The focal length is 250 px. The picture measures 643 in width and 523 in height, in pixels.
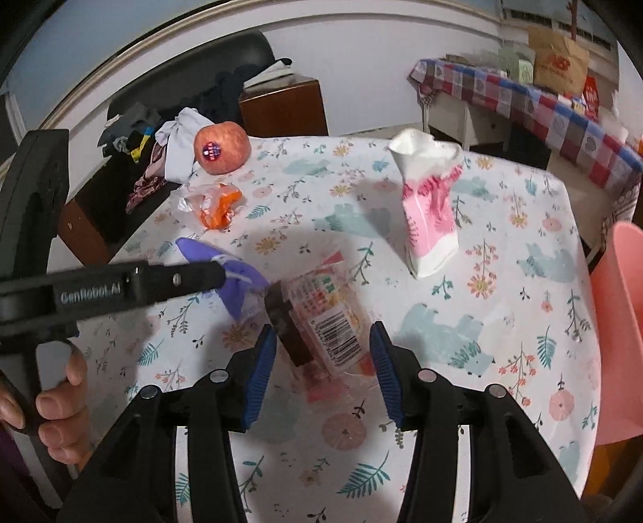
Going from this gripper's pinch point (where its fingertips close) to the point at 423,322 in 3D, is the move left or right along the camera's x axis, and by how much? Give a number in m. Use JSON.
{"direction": "right", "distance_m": 0.062}

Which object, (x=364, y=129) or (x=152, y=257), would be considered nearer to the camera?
(x=152, y=257)

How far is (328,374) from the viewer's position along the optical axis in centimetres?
10.3

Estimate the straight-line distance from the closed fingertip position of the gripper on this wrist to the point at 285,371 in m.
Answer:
0.04

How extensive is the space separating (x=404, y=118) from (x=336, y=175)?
1418mm

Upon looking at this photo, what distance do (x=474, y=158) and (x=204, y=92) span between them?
99.1 cm

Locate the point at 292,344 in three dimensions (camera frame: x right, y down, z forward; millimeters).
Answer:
(-13, 35, 106)

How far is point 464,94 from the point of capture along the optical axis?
0.85 m

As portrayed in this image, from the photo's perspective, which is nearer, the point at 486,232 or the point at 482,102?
the point at 486,232

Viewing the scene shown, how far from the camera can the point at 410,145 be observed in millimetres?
126

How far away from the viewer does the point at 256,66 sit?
667 millimetres

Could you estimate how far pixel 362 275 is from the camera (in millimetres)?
173

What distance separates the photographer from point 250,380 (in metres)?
0.08

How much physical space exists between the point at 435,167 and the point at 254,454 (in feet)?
0.62

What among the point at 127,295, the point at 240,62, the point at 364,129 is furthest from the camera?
the point at 364,129

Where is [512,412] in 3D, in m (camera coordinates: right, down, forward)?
(0.060, 0.046, 0.050)

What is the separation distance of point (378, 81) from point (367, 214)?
1.35 metres

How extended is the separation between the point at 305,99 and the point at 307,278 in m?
0.50

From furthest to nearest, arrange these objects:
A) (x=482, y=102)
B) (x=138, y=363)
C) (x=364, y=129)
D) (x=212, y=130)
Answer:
(x=364, y=129) → (x=482, y=102) → (x=212, y=130) → (x=138, y=363)

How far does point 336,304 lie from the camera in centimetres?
10.6

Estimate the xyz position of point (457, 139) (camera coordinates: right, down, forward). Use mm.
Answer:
(764, -716, 1127)

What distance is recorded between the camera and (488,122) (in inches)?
38.63

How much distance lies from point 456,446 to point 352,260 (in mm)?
149

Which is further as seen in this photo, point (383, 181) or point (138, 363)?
point (383, 181)

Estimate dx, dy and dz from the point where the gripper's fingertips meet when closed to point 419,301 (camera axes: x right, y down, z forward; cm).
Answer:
(6.2, -1.3, 2.3)

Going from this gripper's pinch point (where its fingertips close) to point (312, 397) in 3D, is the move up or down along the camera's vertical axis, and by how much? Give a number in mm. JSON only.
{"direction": "down", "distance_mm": 37}

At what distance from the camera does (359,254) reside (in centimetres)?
18.6
